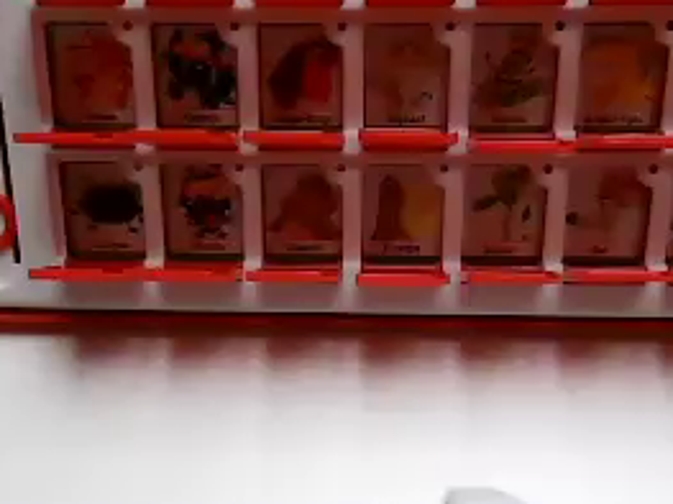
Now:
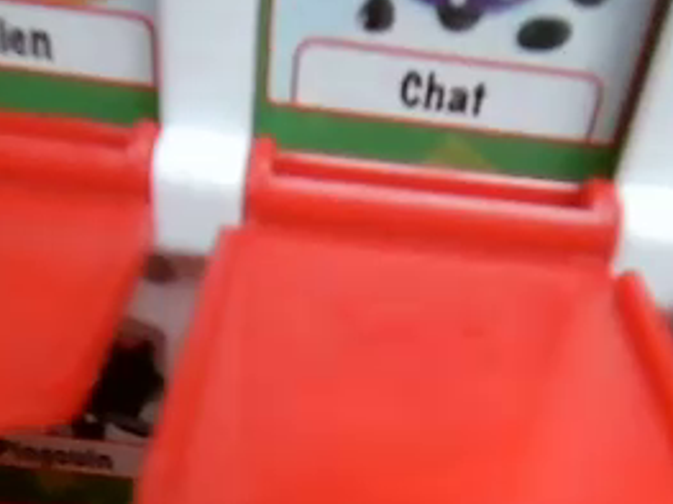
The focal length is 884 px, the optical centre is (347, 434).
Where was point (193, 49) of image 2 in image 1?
out of view
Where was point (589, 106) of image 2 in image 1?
out of view
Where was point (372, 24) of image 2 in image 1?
out of view
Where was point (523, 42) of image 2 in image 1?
out of view
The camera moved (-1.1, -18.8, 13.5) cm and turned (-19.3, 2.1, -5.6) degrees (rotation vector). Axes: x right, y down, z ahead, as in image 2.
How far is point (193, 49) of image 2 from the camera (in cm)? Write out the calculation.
In image 1: out of view, so can't triangulate
Depth ≈ 5.7 cm
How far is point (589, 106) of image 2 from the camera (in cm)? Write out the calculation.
In image 1: out of view, so can't triangulate
Depth ≈ 6.2 cm
